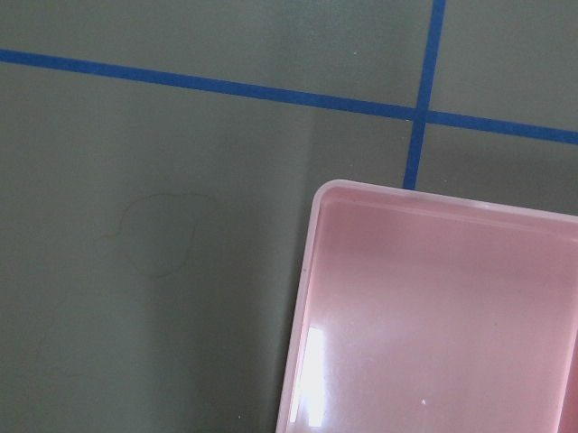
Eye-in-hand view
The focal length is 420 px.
please estimate depth for the point at (225, 285)
In meters, please. 0.346 m
What distance is there between the point at (461, 295) and the point at (68, 75)? In meters, please. 0.367 m
Need depth of the point at (378, 415) from the camera. In meters, please. 0.342 m
what is distance between the point at (44, 76) and the point at (225, 285)
In meters, please. 0.228 m
Estimate depth: the point at (68, 75). In meters, please. 0.342 m
Give me the range from the camera to the point at (503, 391). In meters, please. 0.339 m
